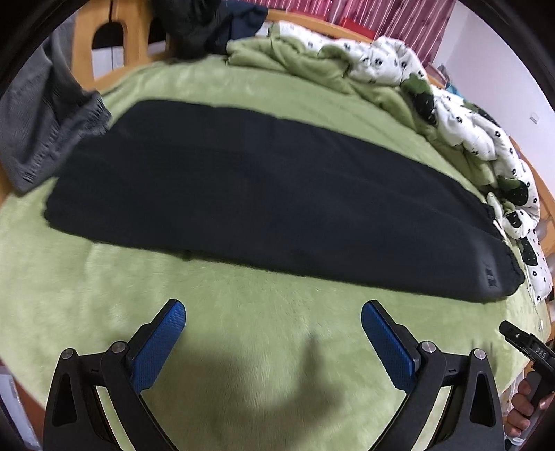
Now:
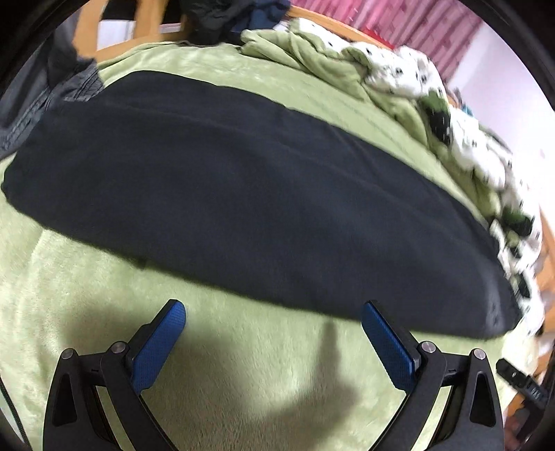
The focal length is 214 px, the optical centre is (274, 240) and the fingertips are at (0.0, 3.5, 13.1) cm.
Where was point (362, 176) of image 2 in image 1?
[348, 170]
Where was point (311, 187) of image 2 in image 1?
[303, 187]
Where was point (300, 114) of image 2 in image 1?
[291, 122]
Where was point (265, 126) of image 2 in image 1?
[261, 139]
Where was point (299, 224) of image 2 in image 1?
[296, 216]
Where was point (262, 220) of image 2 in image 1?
[268, 217]
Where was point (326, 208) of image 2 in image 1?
[316, 201]
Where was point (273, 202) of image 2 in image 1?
[274, 202]
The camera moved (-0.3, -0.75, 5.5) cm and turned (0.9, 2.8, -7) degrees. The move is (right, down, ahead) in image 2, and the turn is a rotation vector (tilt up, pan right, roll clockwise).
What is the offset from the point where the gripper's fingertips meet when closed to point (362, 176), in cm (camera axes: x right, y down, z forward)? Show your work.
In image 1: (348, 170)
Lens distortion: small
Corrected for the turn = (348, 170) rotated by (-0.9, -2.8, 7) degrees = (344, 183)
Disparity in x = 344 - 362 = -18 px
Pixels from centre = 344 - 274 = 70 px
Depth = (focal length * move right - pixels from centre * move ahead) / disparity = (214 * (-0.3) - 70 * 5.5) / (-18) = (-64.2 - 385) / (-18) = -449.2 / (-18) = 25.0 cm
Right of the camera ~ 11.3 cm
Down from the camera ~ -8.3 cm
Offset = (right, down, depth) - fingertips = (11.3, -8.3, 25.0) - (0.0, 3.5, 13.1) = (11.3, -11.8, 11.9) cm
Is that point where the fingertips would close? no
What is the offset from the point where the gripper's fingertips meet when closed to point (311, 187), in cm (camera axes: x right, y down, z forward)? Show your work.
In image 1: (303, 187)
Lens distortion: small
Corrected for the turn = (303, 187) rotated by (-0.9, -2.8, 7) degrees = (298, 194)
Disparity in x = 298 - 311 = -13 px
Pixels from centre = 298 - 274 = 24 px
Depth = (focal length * move right - pixels from centre * move ahead) / disparity = (214 * (-0.3) - 24 * 5.5) / (-13) = (-64.2 - 132) / (-13) = -196.2 / (-13) = 15.1 cm
Right of the camera ~ 2.7 cm
Down from the camera ~ -3.9 cm
Offset = (right, down, depth) - fingertips = (2.7, -3.9, 15.1) - (0.0, 3.5, 13.1) = (2.7, -7.4, 2.0) cm
Is that point where the fingertips would close? no
